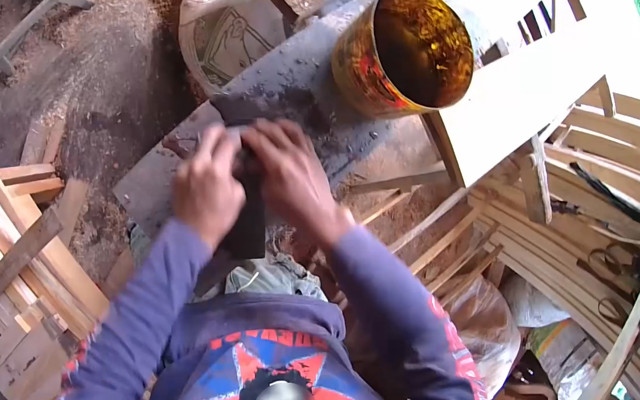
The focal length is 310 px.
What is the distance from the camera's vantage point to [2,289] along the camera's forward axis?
1.635 ft

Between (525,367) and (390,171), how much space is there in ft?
6.70

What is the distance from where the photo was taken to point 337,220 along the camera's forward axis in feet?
1.22

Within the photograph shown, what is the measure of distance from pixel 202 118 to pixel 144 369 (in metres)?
0.35

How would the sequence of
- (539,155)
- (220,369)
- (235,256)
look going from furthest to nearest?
(539,155) > (235,256) > (220,369)

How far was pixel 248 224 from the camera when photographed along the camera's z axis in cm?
42.8

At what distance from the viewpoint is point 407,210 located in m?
1.55

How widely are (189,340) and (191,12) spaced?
1014mm

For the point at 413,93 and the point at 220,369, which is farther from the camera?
the point at 413,93

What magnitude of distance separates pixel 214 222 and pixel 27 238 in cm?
64.3

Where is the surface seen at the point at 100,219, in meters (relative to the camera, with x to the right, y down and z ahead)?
(-0.922, 0.068, 1.092)

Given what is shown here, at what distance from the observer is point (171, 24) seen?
3.448 feet

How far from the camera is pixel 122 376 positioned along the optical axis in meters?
0.24

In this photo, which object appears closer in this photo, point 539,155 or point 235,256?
point 235,256

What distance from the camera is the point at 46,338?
1.567ft

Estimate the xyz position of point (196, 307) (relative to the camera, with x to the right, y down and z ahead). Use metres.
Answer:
(-0.197, 0.175, 0.460)

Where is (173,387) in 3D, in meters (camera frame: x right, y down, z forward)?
(-0.179, 0.241, 0.315)

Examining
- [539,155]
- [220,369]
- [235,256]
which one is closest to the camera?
[220,369]

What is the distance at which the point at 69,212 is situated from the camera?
1.01 meters

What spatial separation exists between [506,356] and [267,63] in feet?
6.41

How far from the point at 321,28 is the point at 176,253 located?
40.5 cm

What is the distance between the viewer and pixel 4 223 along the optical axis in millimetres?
549
